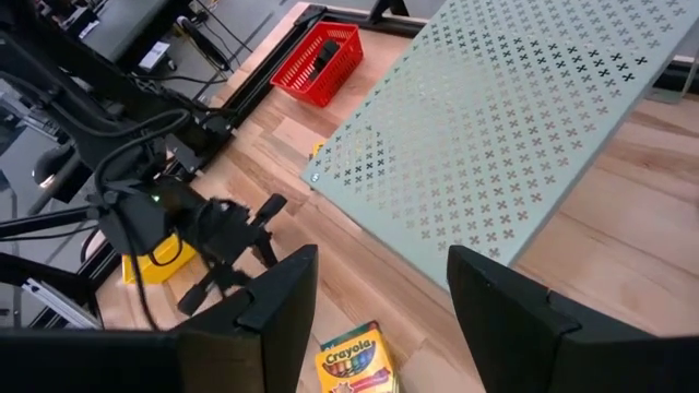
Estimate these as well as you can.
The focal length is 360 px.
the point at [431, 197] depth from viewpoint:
281 millimetres
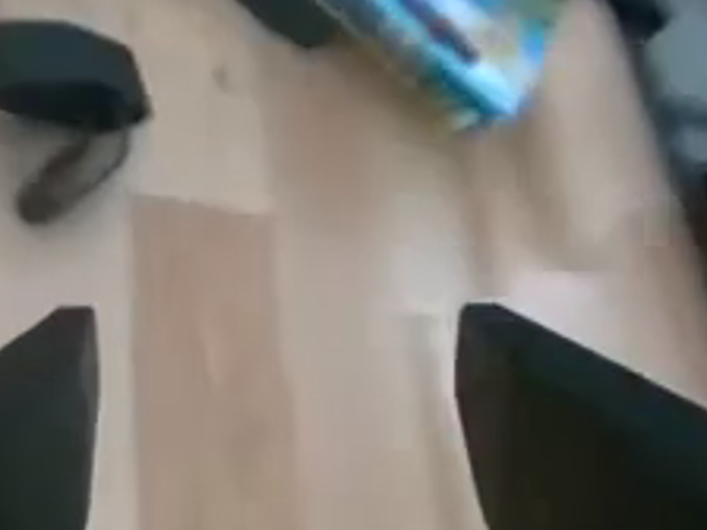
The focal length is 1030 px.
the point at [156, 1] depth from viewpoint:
323 millimetres
